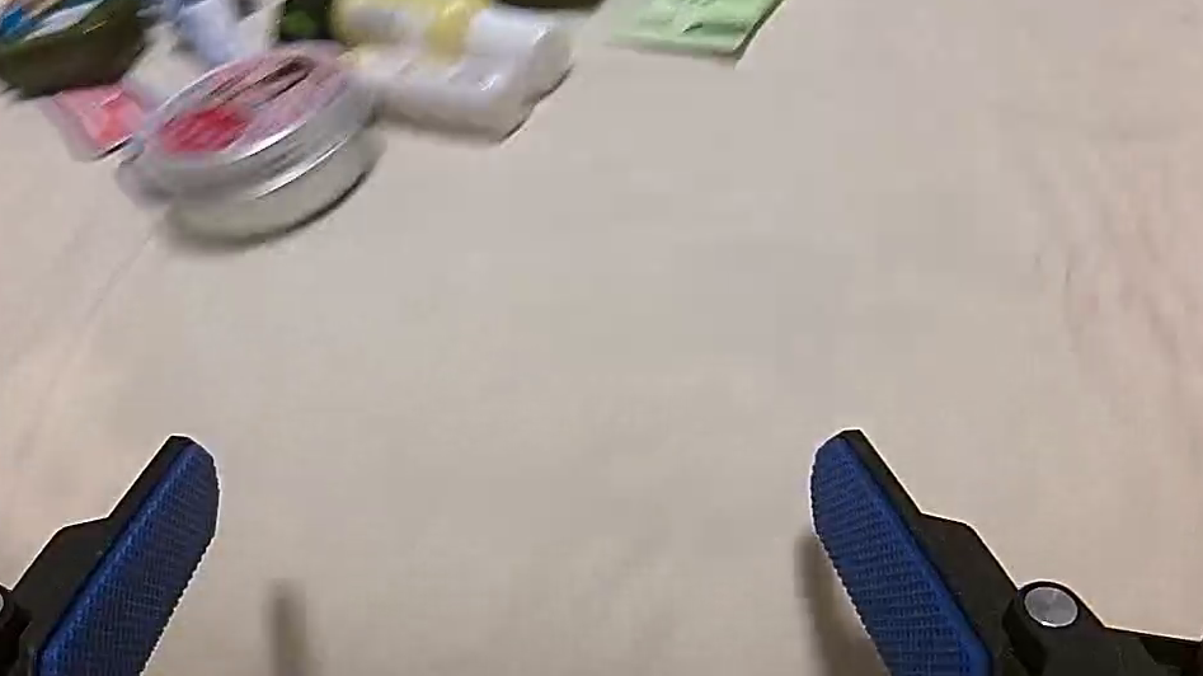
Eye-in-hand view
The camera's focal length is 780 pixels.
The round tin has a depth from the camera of 8 in.
